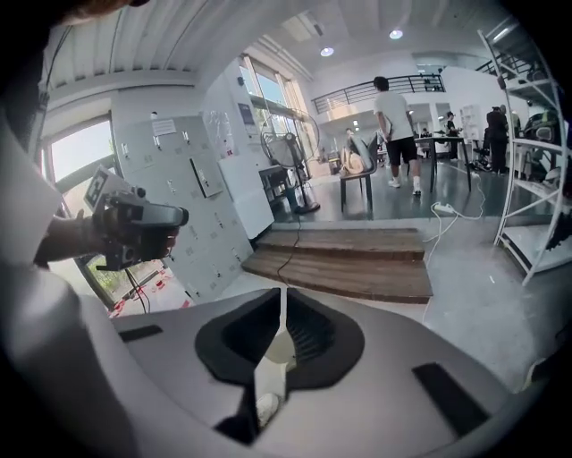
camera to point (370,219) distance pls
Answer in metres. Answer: approx. 1.225 m
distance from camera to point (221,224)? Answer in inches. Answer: approx. 54.8 in
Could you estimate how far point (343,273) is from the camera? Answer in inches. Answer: approx. 39.5 in
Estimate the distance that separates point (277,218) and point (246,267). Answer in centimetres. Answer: approx. 86.8 cm
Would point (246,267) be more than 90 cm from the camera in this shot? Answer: yes
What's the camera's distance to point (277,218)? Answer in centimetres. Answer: approx. 205.9 cm
